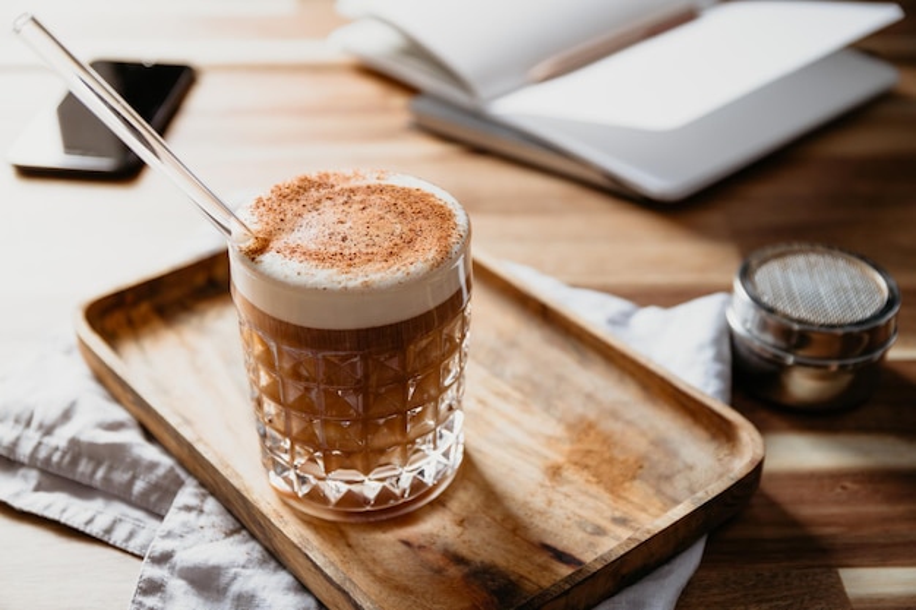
(1) Length of the straight line joining the milk foam layer located at [353, 249] and the metal sieve located at [811, 324], in m?
Solution: Straight line: 0.194 m.
(2) Who's closer to the camera, the black smartphone or the glass drinking straw?
Solution: Going with the glass drinking straw.
(3) the depth at the milk foam layer, in m?
Solution: 0.598 m or so.
(4) How far does the camera sit from the glass cup of coffee, in m?
Solution: The depth is 0.593 m.
(5) What's the distance from my viewpoint to the brown coffee liquid, in m?
Solution: 0.613 m from the camera.
(6) Tell me how far into the scene the metal sieve sits, measured from the camera. In m, please.
Solution: 0.672 m from the camera.
(7) Tell me if the spot at [97, 407] is beyond 1 m from the camera.
Solution: no
